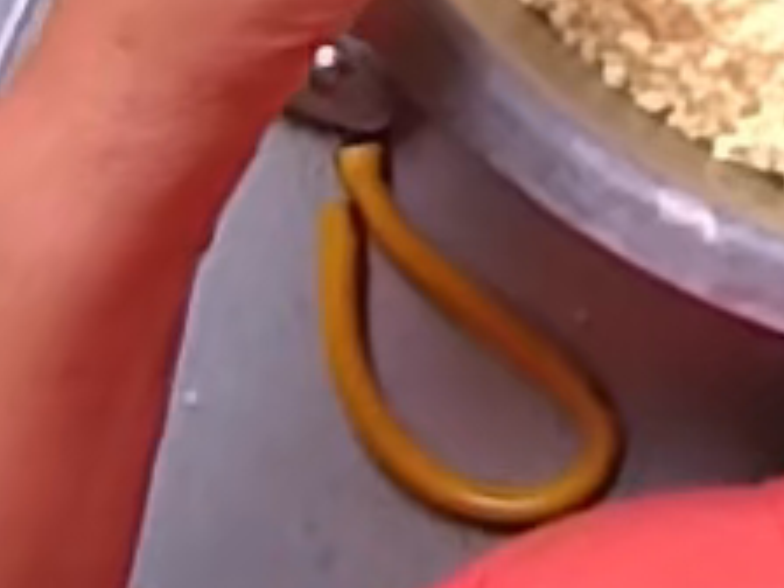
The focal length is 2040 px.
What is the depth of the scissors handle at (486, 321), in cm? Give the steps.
Edges: (334, 151), (620, 467)
True size ~ 11.1 cm
Size in the image = sqrt((620 - 334)**2 + (467 - 151)**2) = 426 px
Distance from the camera = focal length * true size / size in the image = 2040 * 11.1 / 426 = 53.2 cm
